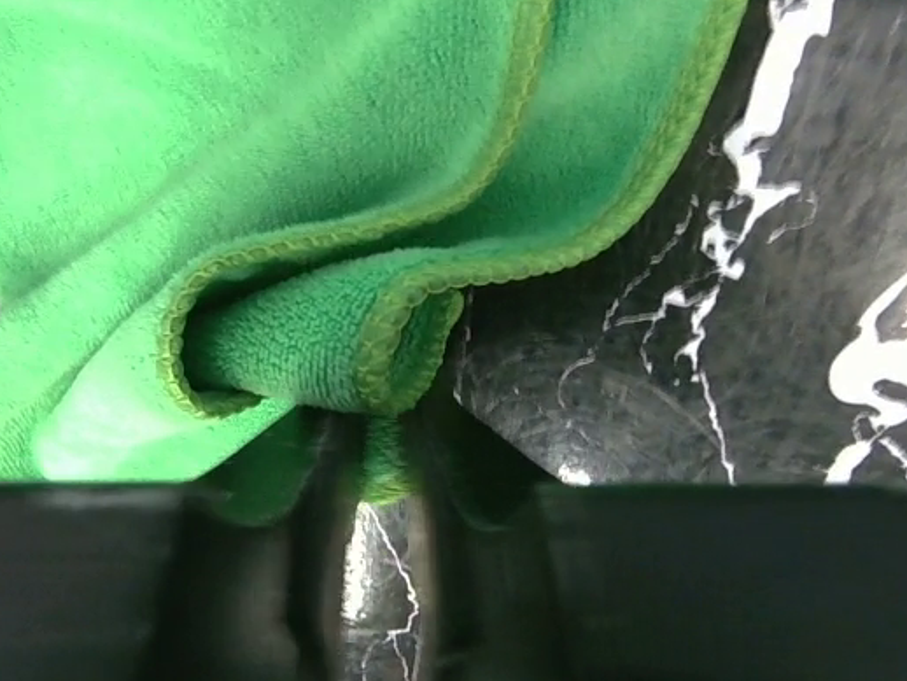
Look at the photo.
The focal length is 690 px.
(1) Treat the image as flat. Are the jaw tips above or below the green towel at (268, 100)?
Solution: The jaw tips appear below the green towel at (268, 100) in the image.
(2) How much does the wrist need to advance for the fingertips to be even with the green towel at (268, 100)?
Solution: Around 25 millimeters forward.
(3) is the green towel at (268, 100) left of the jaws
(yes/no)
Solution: Yes.
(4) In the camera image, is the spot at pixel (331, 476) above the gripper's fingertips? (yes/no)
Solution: No.
